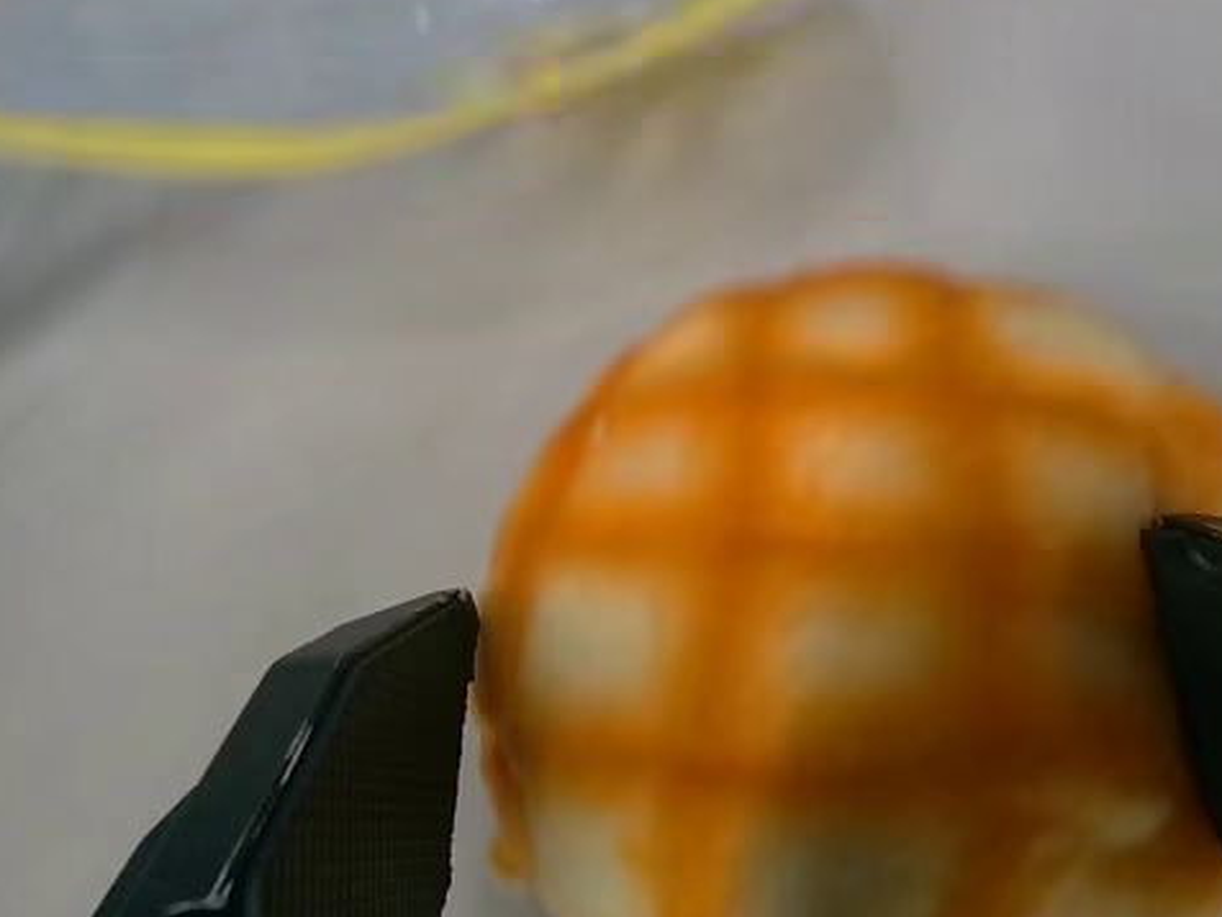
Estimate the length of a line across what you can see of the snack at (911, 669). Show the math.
Physical size: about 6.0 cm
Endpoints: (481, 659), (1162, 676)
Apparent size = sqrt((1162 - 481)^2 + (676 - 659)^2) = 681 px
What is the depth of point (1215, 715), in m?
0.079
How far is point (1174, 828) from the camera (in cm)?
8.1
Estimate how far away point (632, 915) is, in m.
0.082
